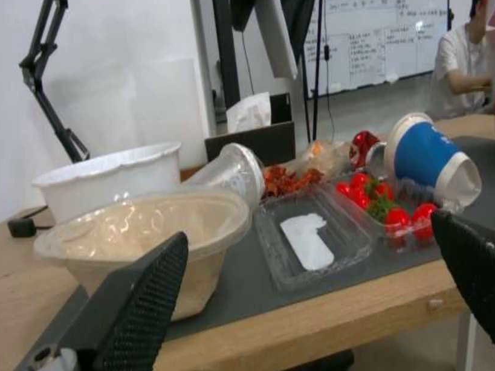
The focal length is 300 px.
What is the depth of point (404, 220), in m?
0.306
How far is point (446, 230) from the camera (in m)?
0.106
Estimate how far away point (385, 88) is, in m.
3.026
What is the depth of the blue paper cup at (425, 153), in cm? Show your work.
Real size ≈ 12.6 cm
Opposite edges: (388, 137), (479, 176)
Size in the image = sqrt((479 - 388)^2 + (176 - 137)^2) = 99 px
Depth = focal length * real size / size in the image = 300 * 12.6 / 99 = 38.2 cm
